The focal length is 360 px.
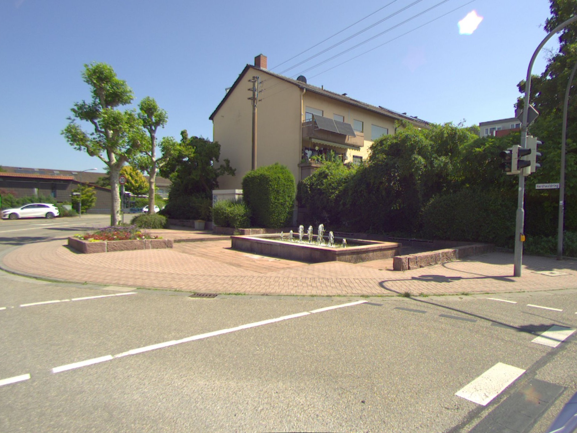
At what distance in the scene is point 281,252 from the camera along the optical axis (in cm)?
1276

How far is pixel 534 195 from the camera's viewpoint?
1319 cm

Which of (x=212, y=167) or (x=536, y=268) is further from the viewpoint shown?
(x=212, y=167)

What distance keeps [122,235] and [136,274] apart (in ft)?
19.0

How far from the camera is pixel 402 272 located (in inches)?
343

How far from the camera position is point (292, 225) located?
21.5m

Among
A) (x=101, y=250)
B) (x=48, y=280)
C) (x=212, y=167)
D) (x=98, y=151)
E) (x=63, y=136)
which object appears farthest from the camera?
(x=212, y=167)

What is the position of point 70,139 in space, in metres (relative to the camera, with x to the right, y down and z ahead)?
(-9.72, -3.32, 16.33)

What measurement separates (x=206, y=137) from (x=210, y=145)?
4201 millimetres

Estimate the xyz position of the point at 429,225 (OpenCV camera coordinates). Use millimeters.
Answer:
(5820, 363, 14508)

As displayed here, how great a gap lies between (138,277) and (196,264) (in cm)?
183

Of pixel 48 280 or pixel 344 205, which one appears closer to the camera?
pixel 48 280

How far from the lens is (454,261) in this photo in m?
10.3

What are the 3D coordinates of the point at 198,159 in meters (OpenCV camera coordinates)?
(-6.72, -4.14, 27.08)

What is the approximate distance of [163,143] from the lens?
78.6ft

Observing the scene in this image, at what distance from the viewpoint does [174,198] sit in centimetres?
3311

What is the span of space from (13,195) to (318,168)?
128ft

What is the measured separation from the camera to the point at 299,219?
23888 mm

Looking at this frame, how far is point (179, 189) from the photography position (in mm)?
33222

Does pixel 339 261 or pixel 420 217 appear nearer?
pixel 339 261

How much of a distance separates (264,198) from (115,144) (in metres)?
7.58

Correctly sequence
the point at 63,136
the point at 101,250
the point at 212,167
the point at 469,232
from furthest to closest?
1. the point at 212,167
2. the point at 63,136
3. the point at 469,232
4. the point at 101,250

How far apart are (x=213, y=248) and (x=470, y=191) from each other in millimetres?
10329
